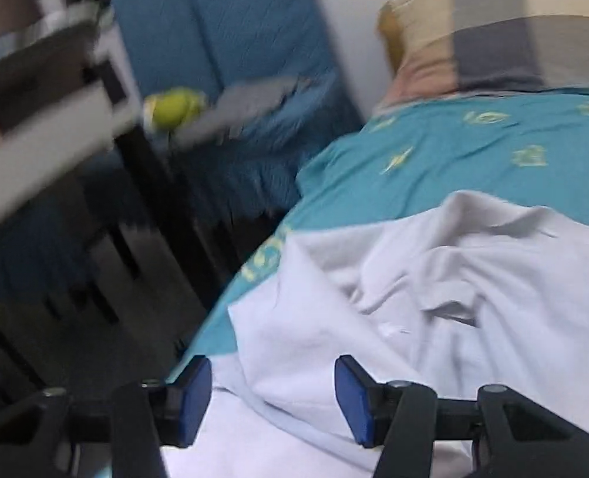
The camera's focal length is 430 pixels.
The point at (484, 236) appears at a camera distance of 377 millimetres.
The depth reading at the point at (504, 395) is 82 millimetres.
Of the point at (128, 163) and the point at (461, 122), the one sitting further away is the point at (128, 163).
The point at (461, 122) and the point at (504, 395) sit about 641 millimetres from each other.
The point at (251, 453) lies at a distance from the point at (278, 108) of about 841 millimetres.
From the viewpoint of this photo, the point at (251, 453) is 272 millimetres away.
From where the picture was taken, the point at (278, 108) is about 982 millimetres away.
